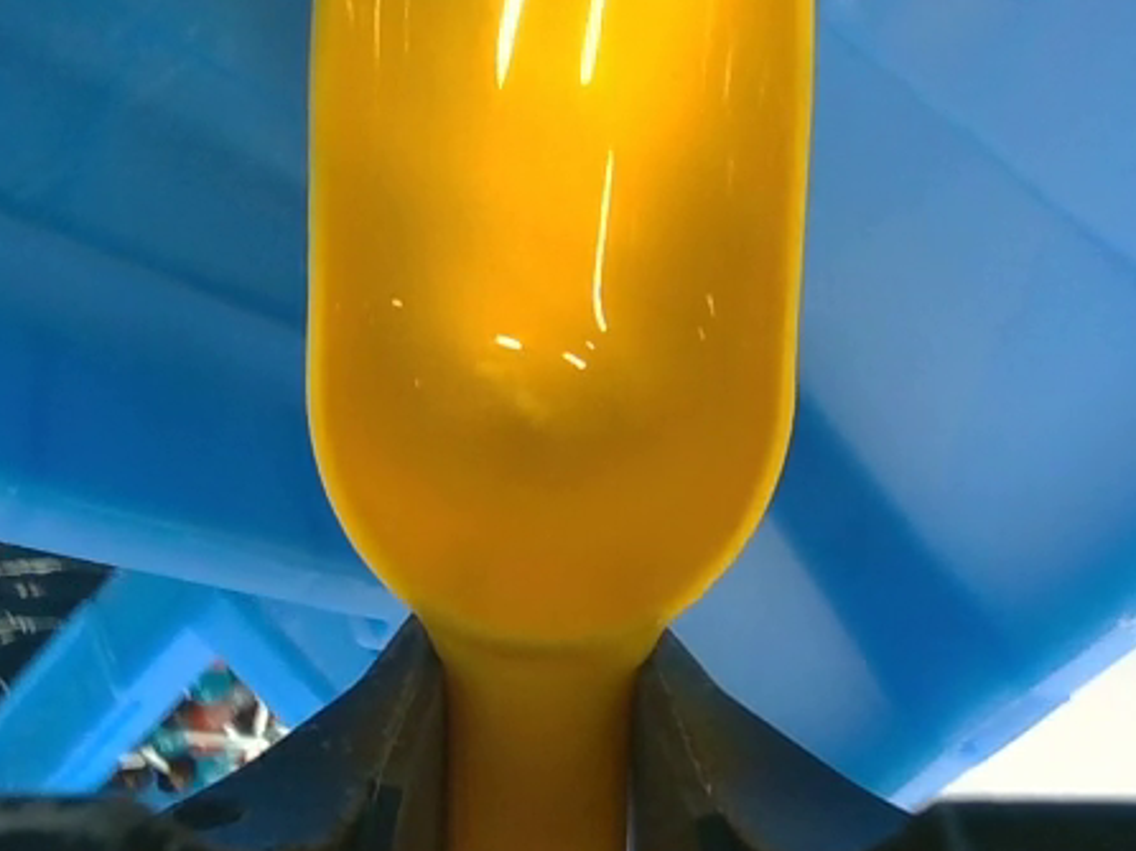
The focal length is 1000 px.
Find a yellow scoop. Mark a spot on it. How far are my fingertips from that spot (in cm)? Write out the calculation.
Where the fingertips would meet: pixel (538, 617), depth ≈ 14.9 cm
Yellow scoop: pixel (566, 49), depth ≈ 11.8 cm
Ahead = object depth - fingertip depth = 11.8 - 14.9 = -3.1 cm
Right of the fingertips ≈ 0.4 cm
Down from the fingertips ≈ -7.2 cm
Distance = √(ahead² + right² + down²) = √((-3.1)² + 0.4² + (-7.2)²) = 7.8 cm
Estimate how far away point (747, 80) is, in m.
0.12
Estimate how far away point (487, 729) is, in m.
0.11
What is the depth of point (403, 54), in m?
0.12
